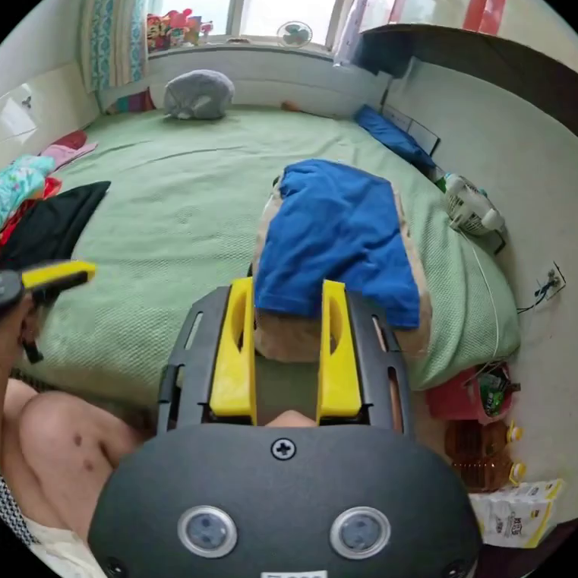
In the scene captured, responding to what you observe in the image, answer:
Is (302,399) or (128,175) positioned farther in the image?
(128,175)

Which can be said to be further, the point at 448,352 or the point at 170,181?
the point at 170,181

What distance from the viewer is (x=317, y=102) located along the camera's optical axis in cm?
112.7

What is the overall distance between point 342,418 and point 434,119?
146.8 cm

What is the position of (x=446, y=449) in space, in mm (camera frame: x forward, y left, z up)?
(627, -700, -711)

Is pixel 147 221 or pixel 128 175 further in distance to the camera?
pixel 128 175

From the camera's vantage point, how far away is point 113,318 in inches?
11.33

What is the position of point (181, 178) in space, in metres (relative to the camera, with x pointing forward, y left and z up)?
(0.507, 0.301, 0.311)

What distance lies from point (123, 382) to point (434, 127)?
5.224 ft

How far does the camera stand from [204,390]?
0.063 m

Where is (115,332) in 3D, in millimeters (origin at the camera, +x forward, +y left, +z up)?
(279, 288, -72)

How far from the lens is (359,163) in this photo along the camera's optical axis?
711mm

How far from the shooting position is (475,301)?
414mm

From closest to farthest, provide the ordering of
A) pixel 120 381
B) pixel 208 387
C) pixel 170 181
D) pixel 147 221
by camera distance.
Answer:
1. pixel 208 387
2. pixel 120 381
3. pixel 147 221
4. pixel 170 181

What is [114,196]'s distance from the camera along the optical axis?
0.436 meters

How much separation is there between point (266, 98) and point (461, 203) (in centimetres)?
135.5

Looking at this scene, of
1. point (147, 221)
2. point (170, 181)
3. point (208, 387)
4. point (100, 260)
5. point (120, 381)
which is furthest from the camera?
point (170, 181)

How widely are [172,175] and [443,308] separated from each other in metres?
0.780

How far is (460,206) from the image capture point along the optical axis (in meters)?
0.545

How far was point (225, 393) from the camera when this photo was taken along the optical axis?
0.208 feet

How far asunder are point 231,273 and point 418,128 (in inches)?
54.37

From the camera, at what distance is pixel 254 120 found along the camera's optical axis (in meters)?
0.913

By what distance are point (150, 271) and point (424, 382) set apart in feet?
1.891
